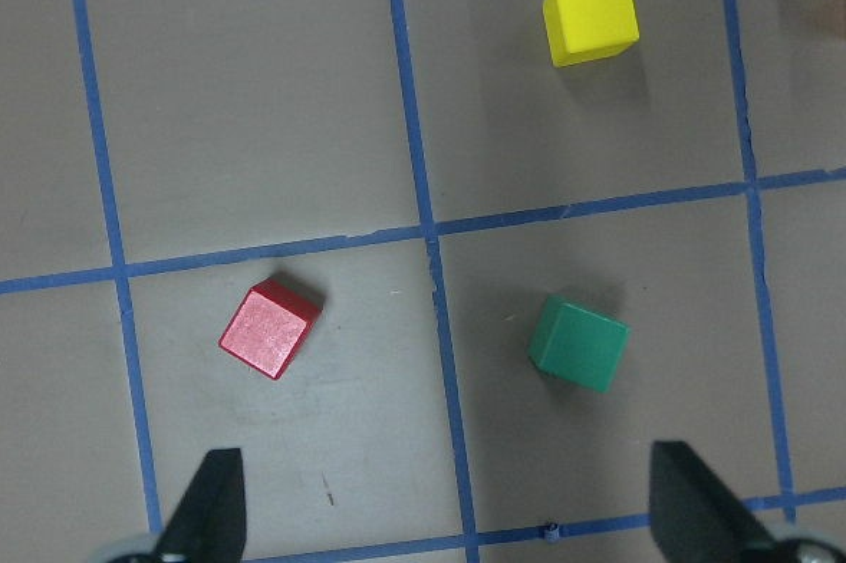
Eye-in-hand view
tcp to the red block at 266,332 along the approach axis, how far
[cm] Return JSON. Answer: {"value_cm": 29.4}
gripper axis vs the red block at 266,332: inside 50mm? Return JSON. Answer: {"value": false}
